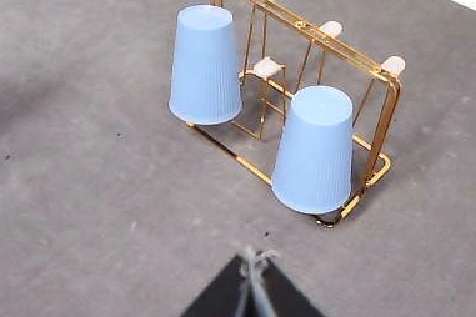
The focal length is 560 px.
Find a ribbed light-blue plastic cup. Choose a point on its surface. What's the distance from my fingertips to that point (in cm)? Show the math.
Where the fingertips would meet: pixel (255, 267), depth ≈ 13.4 cm
Ribbed light-blue plastic cup: pixel (205, 85), depth ≈ 55.1 cm
Forward = object depth − fingertip depth = 55.1 − 13.4 = 41.7 cm
Right of the fingertips ≈ -5.0 cm
Down from the fingertips ≈ -9.8 cm
Total distance = √(forward² + right² + down²) = √(41.7² + (-5.0)² + (-9.8)²) = 43.1 cm
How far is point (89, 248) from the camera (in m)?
0.56
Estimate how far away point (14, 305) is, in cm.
52.2
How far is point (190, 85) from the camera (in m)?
0.55
